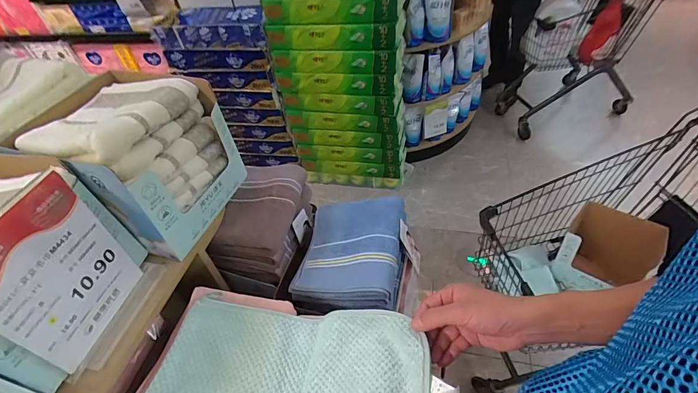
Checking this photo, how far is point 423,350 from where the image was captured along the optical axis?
434mm

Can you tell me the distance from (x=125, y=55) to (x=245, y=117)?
835 millimetres

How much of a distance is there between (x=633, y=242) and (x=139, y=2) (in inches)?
87.43

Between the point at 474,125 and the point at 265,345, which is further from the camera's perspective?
the point at 474,125

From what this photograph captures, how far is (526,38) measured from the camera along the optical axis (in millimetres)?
2240

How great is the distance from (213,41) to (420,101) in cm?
108.3

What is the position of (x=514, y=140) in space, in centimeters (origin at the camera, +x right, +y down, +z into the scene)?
(114.7, -38.7, 252.0)

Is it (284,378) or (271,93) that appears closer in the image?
(284,378)

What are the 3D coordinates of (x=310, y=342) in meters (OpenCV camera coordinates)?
(-0.053, 0.199, 0.499)

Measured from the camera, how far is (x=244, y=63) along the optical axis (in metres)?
1.663

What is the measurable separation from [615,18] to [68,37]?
123.09 inches

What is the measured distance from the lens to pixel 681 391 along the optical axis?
0.701 feet

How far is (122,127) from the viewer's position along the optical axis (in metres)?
0.451

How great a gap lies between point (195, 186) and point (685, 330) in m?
0.555

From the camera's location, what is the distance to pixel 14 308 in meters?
0.361

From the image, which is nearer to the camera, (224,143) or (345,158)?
(224,143)

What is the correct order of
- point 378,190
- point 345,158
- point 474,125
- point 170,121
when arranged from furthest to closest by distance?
point 474,125, point 378,190, point 345,158, point 170,121

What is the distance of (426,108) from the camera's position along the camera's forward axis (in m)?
2.071

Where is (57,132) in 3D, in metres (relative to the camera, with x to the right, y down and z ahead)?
(-0.387, -0.085, 0.485)

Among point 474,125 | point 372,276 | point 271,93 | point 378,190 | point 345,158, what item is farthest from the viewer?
point 474,125

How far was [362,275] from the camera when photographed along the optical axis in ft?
1.885

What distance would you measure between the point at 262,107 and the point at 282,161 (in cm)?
39.4

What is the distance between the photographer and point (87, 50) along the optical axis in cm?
211.5
